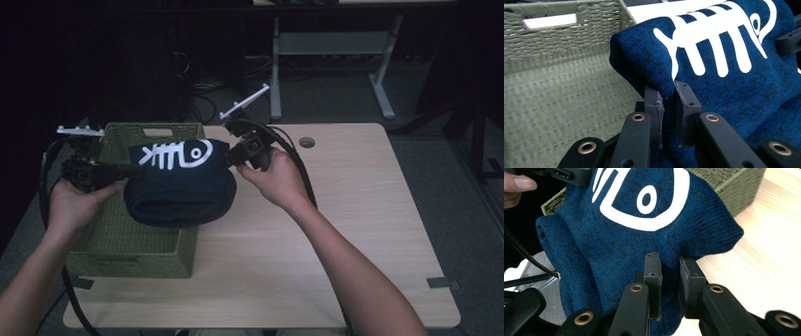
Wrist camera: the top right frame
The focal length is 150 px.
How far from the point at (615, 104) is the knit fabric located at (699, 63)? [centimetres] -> 22 centimetres
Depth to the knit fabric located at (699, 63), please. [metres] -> 0.13 metres
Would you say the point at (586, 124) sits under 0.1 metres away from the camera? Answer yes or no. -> no
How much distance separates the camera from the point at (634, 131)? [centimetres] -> 6 centimetres
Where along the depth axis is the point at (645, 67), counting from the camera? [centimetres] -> 9 centimetres
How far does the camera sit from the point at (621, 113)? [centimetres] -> 30 centimetres
